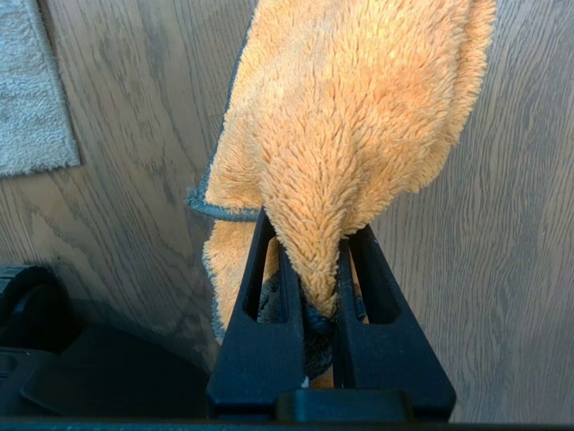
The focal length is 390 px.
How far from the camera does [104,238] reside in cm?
47.9

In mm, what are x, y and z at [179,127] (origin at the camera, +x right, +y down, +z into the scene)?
(-121, -98, 420)

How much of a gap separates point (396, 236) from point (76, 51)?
1.367ft

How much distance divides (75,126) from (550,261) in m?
0.612

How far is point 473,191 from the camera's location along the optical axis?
459 mm

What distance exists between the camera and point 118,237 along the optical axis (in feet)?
1.571

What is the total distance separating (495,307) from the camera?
537mm

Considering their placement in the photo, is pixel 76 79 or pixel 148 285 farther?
pixel 148 285

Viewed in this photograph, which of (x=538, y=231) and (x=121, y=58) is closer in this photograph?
(x=121, y=58)

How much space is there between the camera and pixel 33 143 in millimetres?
401

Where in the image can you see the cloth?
[347,119]

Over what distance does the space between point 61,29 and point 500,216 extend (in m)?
0.536

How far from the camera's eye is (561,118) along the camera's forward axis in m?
0.424

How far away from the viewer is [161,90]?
403mm

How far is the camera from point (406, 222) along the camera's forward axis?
47.5 cm

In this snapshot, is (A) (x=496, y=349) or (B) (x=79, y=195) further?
(A) (x=496, y=349)

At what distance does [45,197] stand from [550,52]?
587 millimetres

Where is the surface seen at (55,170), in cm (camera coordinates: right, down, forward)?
(-27.4, -5.3, 43.9)
